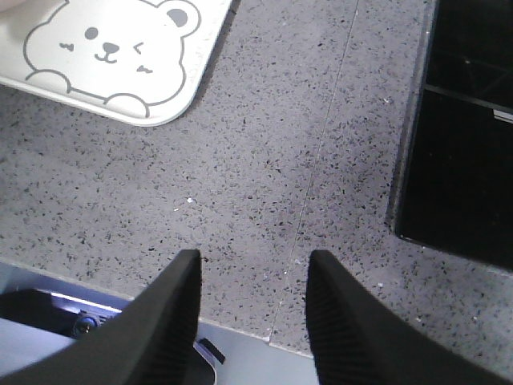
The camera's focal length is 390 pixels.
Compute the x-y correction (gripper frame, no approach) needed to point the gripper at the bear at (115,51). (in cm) Left 9.7 cm and up 5.5 cm.
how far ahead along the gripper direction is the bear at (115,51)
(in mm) 184 mm.
